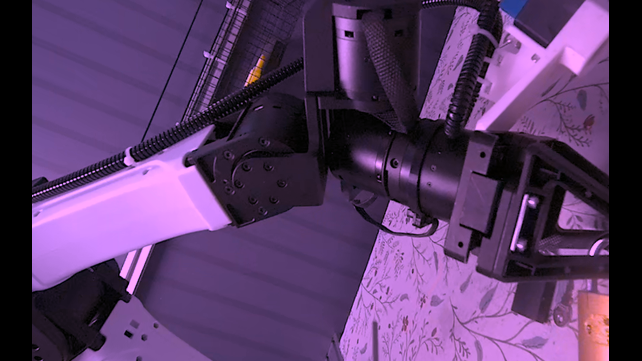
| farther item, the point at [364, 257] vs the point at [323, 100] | point at [364, 257] |
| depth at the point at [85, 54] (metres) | 0.763 |
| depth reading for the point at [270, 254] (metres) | 0.815 |
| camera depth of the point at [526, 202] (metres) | 0.198 |
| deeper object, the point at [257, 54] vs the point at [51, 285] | point at [257, 54] |
